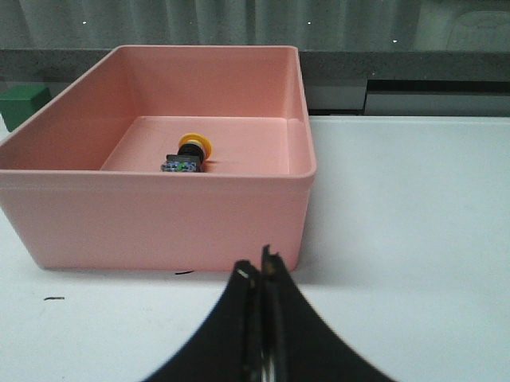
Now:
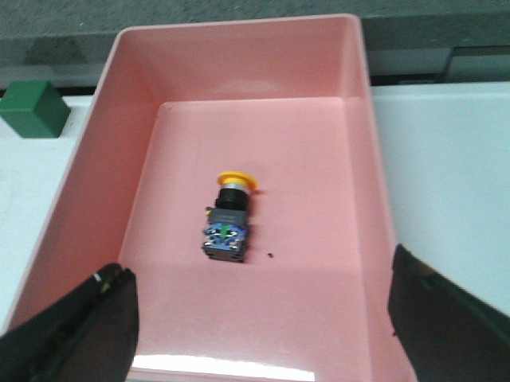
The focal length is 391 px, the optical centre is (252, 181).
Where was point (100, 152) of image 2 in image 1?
[85, 105]
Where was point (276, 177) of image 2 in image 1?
[228, 156]
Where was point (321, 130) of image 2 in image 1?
[268, 134]
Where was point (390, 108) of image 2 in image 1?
[323, 126]
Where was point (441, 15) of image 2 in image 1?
[353, 54]
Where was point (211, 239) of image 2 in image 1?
[169, 170]
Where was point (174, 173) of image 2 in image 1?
[142, 152]
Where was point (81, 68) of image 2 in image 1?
hidden
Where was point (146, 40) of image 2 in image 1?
[135, 56]
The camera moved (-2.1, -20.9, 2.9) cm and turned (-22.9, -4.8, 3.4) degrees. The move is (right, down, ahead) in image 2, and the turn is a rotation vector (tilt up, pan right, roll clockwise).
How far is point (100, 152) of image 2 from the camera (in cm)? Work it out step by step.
Match in image 1: (85, 105)
Lens distortion: small
Corrected for the turn = (85, 105) rotated by (22.9, 4.8, -3.4) degrees = (88, -64)
Disparity in y = -64 - 152 = -216 px
Pixels from centre = -64 - 181 = -245 px
Depth = (focal length * move down - pixels from centre * move ahead) / disparity = (391 * (-20.9) - (-245) * 2.9) / (-216) = (-8171.9 - (-710.5)) / (-216) = -7461.4 / (-216) = 34.5 cm
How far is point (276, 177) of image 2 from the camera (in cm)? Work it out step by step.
Match in image 1: (228, 156)
Lens distortion: small
Corrected for the turn = (228, 156) rotated by (22.9, 4.8, -3.4) degrees = (254, -14)
Disparity in y = -14 - 177 = -191 px
Pixels from centre = -14 - 181 = -195 px
Depth = (focal length * move down - pixels from centre * move ahead) / disparity = (391 * (-20.9) - (-195) * 2.9) / (-191) = (-8171.9 - (-565.5)) / (-191) = -7606.4 / (-191) = 39.8 cm
